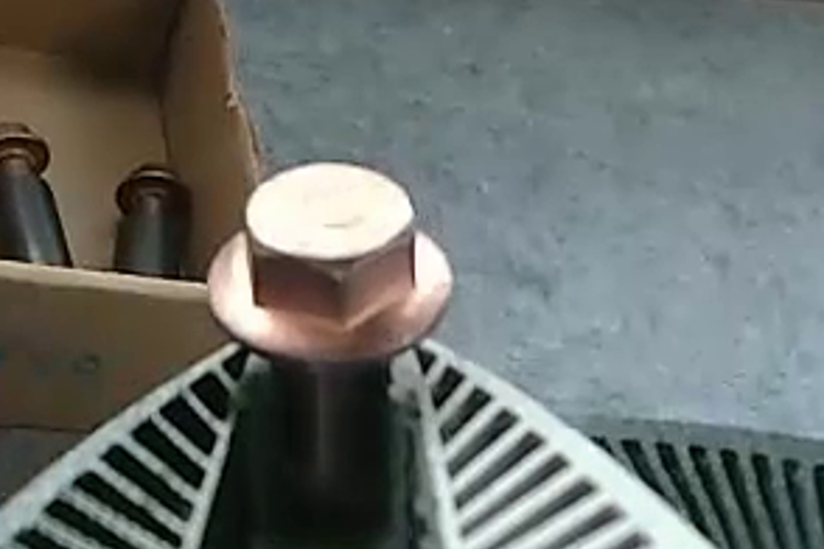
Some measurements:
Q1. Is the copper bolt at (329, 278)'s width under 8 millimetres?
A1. no

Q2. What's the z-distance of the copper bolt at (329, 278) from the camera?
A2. ~0.103 metres

